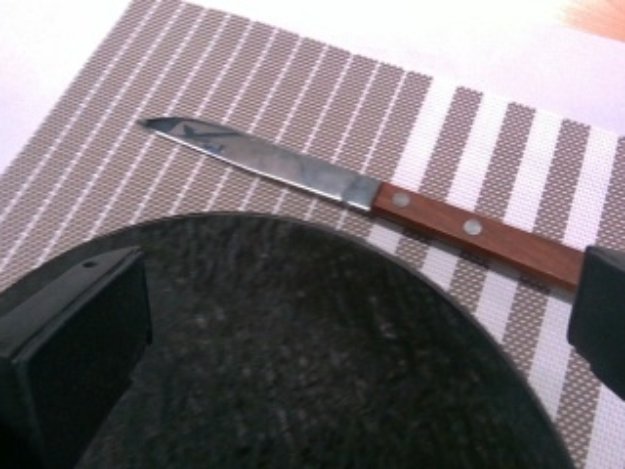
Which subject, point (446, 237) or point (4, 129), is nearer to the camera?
point (446, 237)

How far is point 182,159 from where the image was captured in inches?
6.96

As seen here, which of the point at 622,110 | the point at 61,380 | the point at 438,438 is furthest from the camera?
the point at 622,110

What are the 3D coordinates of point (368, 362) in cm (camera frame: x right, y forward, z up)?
(1.7, 13.2, -4.0)

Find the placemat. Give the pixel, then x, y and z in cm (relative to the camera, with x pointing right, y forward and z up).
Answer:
[295, 86], at (-0.7, 18.7, 6.5)

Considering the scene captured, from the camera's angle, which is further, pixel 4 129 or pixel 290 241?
pixel 4 129

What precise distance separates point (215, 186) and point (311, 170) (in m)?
0.039

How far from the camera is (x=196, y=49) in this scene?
19.7 centimetres

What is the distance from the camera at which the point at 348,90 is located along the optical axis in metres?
0.185

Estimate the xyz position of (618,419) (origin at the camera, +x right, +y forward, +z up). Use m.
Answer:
(0.100, 0.136, -0.060)

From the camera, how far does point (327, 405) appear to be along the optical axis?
0.429 ft

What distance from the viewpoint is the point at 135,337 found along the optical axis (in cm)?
8.6

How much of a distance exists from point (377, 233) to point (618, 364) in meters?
0.092

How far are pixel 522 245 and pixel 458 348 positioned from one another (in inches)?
1.88

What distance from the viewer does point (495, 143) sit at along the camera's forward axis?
0.565 ft

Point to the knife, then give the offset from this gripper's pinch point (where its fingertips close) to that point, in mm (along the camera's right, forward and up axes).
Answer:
(364, 192), offset (10, 50, 25)

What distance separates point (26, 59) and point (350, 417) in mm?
214

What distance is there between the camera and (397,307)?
5.18 inches

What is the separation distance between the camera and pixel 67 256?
0.416 ft

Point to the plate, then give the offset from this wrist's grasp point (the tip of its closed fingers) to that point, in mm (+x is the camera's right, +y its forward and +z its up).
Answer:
(315, 341), offset (-9, 23, -25)
